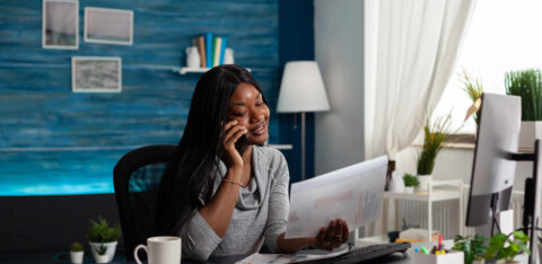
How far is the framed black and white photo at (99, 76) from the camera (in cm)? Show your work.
Opposite edges: (71, 74), (121, 74)
Actual span ≈ 35.1 cm
Span in the image = 121 - 71 = 50 px
Focal length ≈ 620 px
Distance = focal length · actual span / span in the image = 620 · 35.1 / 50 = 435.2 cm
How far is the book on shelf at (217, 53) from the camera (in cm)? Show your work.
Opposite edges: (218, 36), (216, 66)
Actual span ≈ 21.0 cm
Span in the image = √((218 - 216)² + (66 - 36)²) = 30 px
Distance = focal length · actual span / span in the image = 620 · 21.0 / 30 = 434.0 cm
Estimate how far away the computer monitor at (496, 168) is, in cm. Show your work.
Opposite edges: (501, 93), (484, 224)
Actual span ≈ 31.8 cm
Span in the image = √((501 - 484)² + (224 - 93)²) = 132 px
Distance = focal length · actual span / span in the image = 620 · 31.8 / 132 = 149.4 cm
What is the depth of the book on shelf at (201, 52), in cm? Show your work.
Opposite edges: (199, 35), (202, 68)
Actual span ≈ 23.2 cm
Span in the image = √((202 - 199)² + (68 - 35)²) = 33 px
Distance = focal length · actual span / span in the image = 620 · 23.2 / 33 = 435.9 cm
